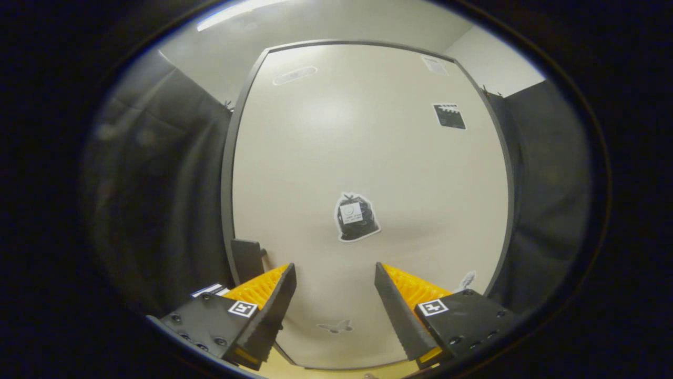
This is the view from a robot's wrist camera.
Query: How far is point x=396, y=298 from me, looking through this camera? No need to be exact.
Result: About 0.09 m.
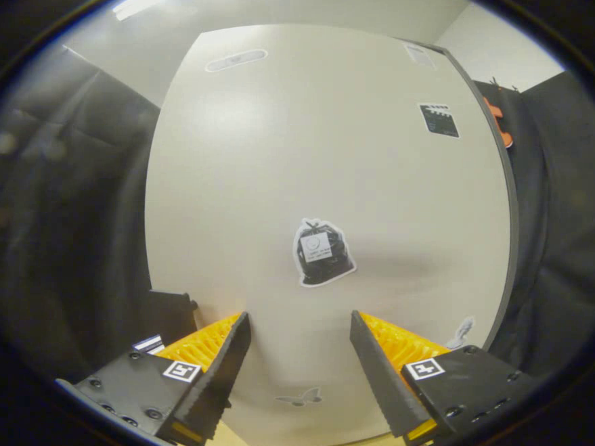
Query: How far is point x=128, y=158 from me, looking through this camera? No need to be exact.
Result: About 0.62 m.
